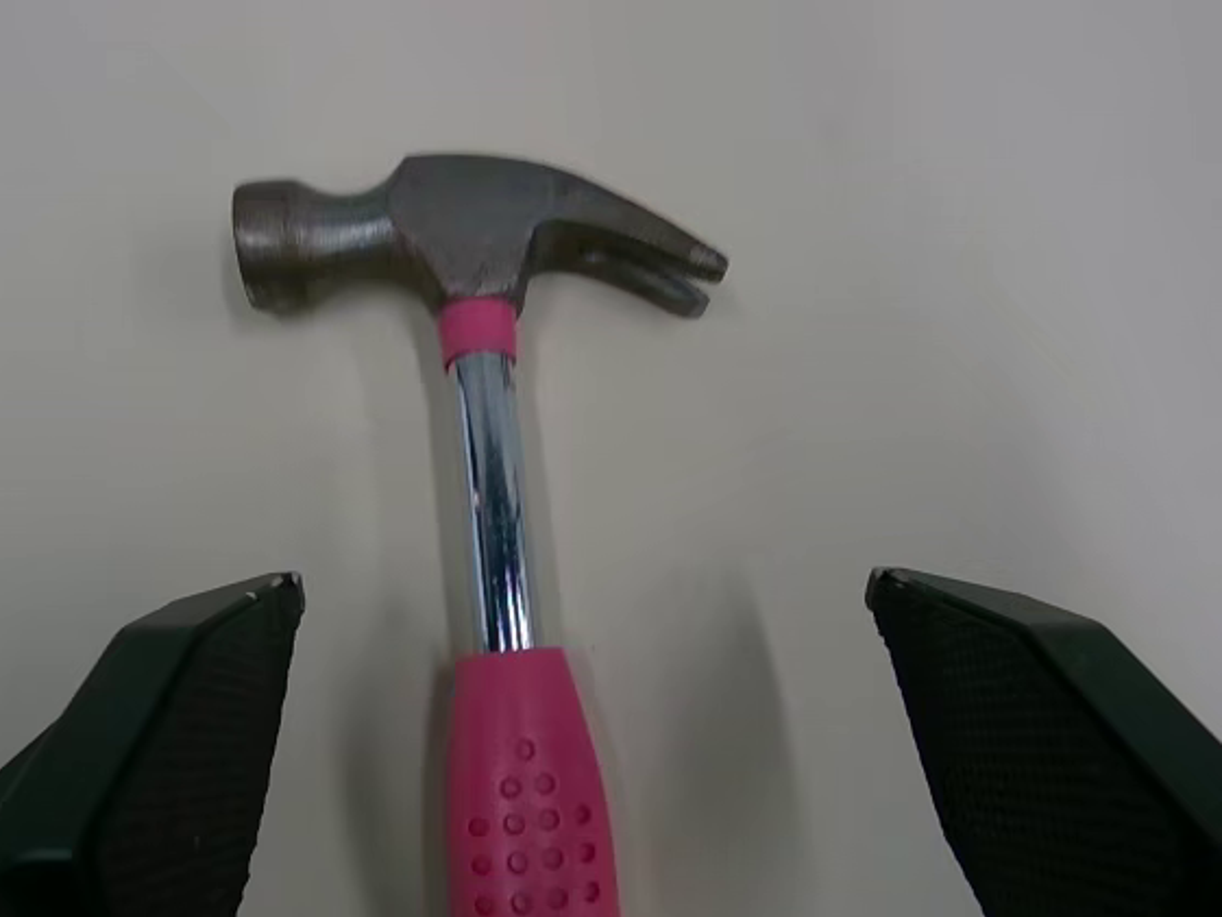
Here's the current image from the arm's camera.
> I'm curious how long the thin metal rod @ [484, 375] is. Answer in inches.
2 in
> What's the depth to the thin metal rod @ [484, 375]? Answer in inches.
5 in
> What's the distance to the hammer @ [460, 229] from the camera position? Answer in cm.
13 cm
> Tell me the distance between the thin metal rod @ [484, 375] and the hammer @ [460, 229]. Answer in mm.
23 mm
